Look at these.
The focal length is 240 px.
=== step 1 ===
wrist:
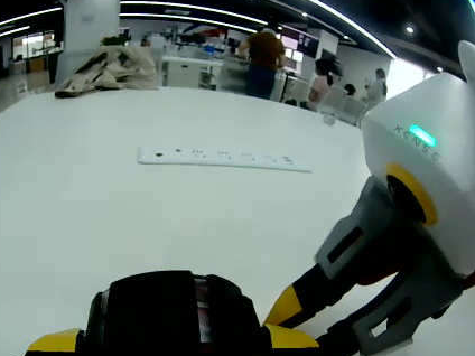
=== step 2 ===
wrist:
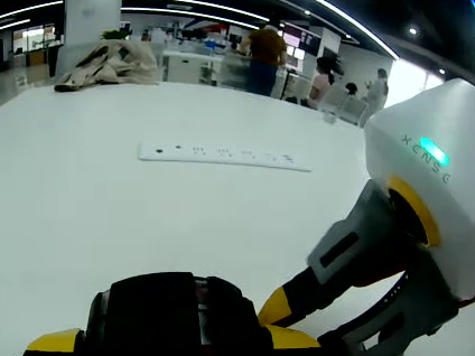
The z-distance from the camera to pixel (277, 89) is 3380mm.
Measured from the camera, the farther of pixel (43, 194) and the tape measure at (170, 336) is pixel (43, 194).
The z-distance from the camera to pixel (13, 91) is 2670mm.
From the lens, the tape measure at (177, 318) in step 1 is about 68mm away.
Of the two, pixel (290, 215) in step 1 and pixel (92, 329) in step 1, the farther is pixel (290, 215) in step 1.
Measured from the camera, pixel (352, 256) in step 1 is 122mm away.
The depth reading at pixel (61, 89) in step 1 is 680mm.
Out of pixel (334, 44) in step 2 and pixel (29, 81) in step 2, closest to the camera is pixel (29, 81) in step 2.
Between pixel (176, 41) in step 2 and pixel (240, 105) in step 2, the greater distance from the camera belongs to pixel (176, 41) in step 2.
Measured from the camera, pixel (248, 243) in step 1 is 233mm away.
